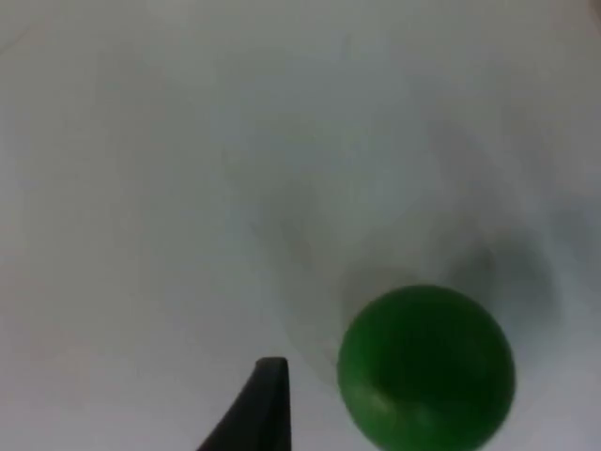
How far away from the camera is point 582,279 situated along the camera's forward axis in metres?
0.171

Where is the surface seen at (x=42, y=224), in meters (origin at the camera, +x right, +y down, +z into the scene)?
(-0.073, -0.003, 0.162)

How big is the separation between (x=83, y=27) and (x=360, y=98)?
80 millimetres

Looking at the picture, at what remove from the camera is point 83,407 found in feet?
0.533

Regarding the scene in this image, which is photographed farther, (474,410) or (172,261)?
(172,261)

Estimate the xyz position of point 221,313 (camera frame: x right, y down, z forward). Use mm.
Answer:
(-24, 22, 165)

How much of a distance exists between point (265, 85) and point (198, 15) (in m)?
0.027

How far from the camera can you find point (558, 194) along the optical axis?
0.171 m

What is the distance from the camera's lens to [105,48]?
0.163 meters

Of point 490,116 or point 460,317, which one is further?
point 490,116

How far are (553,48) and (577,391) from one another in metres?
0.101

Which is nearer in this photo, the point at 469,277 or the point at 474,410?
the point at 474,410

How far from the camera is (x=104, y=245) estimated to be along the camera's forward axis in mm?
163

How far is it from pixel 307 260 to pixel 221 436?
90mm

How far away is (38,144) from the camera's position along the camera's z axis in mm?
162

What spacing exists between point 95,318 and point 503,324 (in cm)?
11.8

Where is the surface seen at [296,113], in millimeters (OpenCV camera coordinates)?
(-2, -35, 166)

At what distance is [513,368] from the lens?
138 millimetres

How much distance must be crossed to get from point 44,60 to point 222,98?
5.0 cm

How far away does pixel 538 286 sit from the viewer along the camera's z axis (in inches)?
6.71

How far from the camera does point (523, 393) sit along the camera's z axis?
0.558 ft
